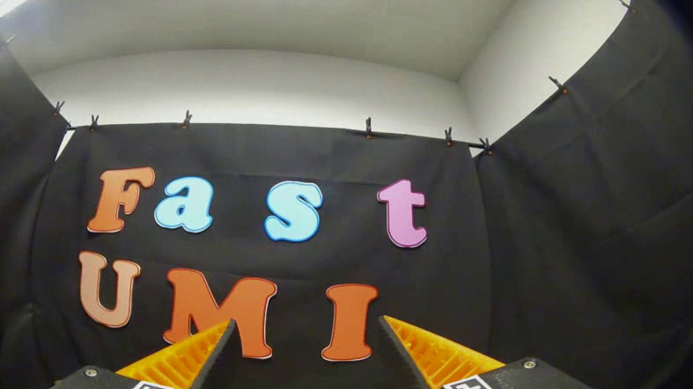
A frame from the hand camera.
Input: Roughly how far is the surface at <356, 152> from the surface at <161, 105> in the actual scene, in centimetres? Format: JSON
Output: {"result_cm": 132}
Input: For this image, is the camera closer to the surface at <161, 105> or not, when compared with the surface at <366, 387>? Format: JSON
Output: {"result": false}
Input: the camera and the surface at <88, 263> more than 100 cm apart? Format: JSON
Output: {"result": false}
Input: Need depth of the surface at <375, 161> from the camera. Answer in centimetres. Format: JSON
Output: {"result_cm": 89}
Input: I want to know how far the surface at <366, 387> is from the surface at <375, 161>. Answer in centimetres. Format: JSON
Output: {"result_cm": 77}
